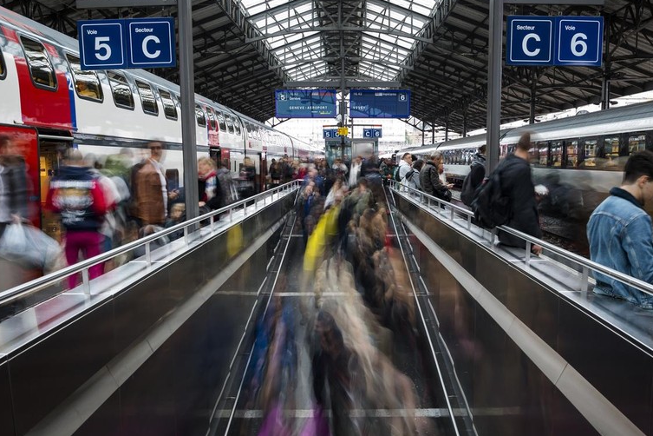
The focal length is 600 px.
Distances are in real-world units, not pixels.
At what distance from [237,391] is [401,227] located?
7.36 metres

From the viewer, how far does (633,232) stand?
3.12 m

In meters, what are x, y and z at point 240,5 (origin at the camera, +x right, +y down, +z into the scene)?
(-3.84, -9.49, 27.32)

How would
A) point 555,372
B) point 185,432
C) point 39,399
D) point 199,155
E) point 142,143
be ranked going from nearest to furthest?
point 39,399 → point 555,372 → point 185,432 → point 142,143 → point 199,155

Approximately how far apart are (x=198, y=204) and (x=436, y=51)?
1127 inches

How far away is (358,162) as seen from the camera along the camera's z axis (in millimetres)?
15209

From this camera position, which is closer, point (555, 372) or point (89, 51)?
point (555, 372)

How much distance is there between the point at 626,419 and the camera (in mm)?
2910

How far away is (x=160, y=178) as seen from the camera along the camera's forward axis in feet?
22.5

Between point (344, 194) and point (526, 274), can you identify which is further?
point (344, 194)

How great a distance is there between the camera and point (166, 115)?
545 inches

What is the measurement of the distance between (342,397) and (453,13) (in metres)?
22.4

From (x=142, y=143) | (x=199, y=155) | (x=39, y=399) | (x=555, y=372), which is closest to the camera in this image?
(x=39, y=399)

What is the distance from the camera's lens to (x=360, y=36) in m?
38.5

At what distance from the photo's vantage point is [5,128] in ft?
23.3

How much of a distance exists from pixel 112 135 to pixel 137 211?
13.9 feet

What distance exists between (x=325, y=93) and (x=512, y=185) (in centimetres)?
2681

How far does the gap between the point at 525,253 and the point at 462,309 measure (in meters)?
2.26

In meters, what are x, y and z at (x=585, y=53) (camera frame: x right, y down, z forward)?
(3.74, -2.37, 8.66)

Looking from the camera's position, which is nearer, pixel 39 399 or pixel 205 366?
pixel 39 399

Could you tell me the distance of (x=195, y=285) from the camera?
252 inches

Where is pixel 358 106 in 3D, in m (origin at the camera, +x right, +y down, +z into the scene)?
(1.60, -5.54, 30.15)

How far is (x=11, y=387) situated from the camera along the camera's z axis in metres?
2.67
